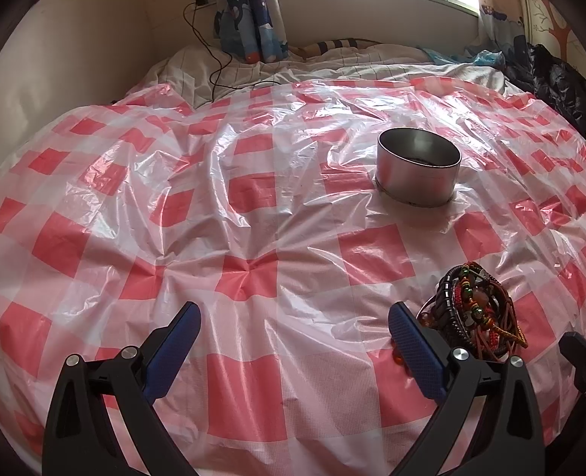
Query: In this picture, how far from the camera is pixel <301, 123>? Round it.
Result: 37 centimeters.
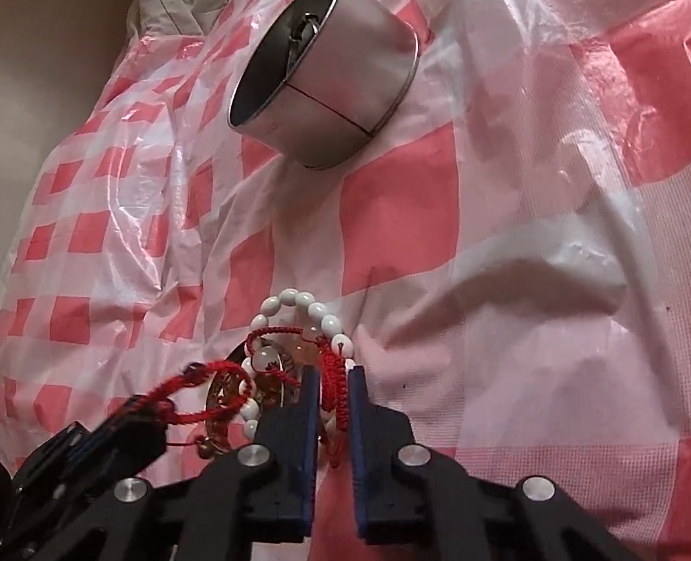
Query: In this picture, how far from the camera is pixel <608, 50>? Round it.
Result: 8 centimeters.
